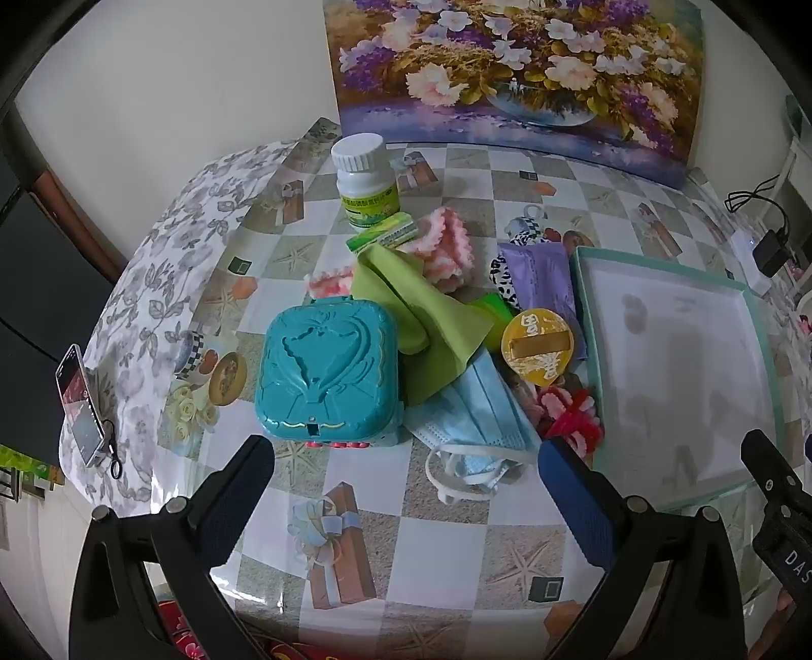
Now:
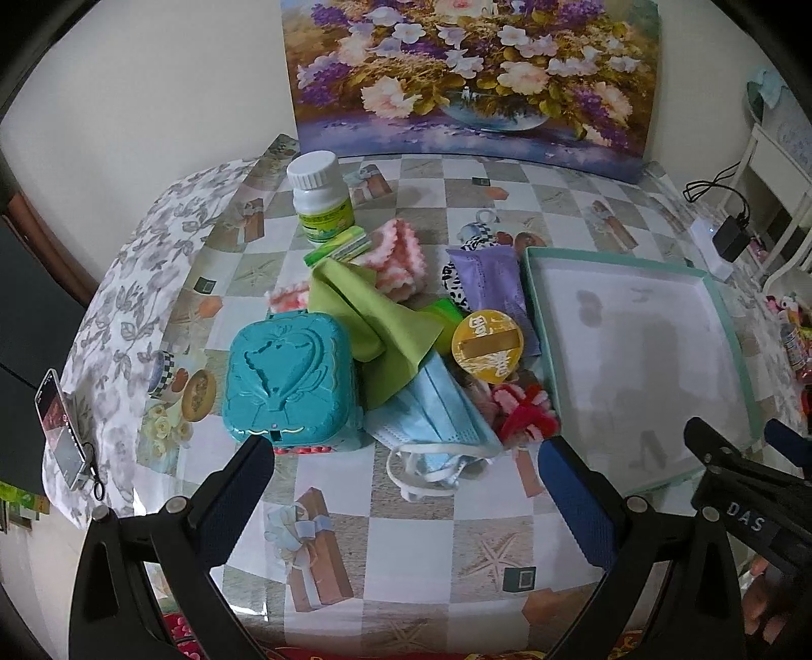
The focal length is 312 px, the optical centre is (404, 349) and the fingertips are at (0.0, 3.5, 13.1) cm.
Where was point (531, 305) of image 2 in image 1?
[581, 307]
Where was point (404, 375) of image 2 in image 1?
[450, 371]
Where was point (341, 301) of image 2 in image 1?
[387, 289]
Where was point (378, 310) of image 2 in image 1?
[427, 301]
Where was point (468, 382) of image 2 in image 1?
[515, 382]
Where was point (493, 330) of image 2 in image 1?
[544, 330]
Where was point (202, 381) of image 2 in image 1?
[232, 364]
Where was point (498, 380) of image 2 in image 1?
[545, 382]
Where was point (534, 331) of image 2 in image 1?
[582, 334]
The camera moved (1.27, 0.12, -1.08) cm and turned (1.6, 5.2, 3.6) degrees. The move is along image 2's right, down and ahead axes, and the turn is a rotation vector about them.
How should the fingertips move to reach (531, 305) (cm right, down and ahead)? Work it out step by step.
Match in image 1: (581, 307)
Lens distortion: too large to triangulate
Estimated depth ~ 25.8 cm
Right of the camera ~ 11.2 cm
Down from the camera ~ -3.8 cm
From the fingertips = (right, down, depth) - fingertips = (11.2, -3.8, 25.8) - (0.0, 3.5, 13.1) = (11.2, -7.3, 12.7) cm
Between the fingers? no
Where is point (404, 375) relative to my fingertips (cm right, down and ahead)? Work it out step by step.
Match in image 1: (450, 371)
Lens distortion: small
Without the rotation = (450, 371) rotated by (-1.6, -5.2, -3.6) degrees = (423, 377)
Disparity in x = 423 - 404 = 19 px
Pixels from centre = 423 - 404 = 19 px
Depth = (focal length * move right - pixels from centre * move ahead) / disparity = (312 * 1.27 - 19 * (-1.08)) / 19 = (396.24 - (-20.52)) / 19 = 416.76 / 19 = 21.9 cm
Right of the camera = (x - centre x) * depth / focal length = (404 - 404) * 21.9 / 312 = 0.0 cm
Down from the camera = (y - centre y) * depth / focal length = (375 - 349) * 21.9 / 312 = 1.8 cm
From the fingertips = (right, down, depth) - fingertips = (0.0, 1.8, 21.9) - (0.0, 3.5, 13.1) = (0.0, -1.7, 8.8) cm
Between the fingers? no
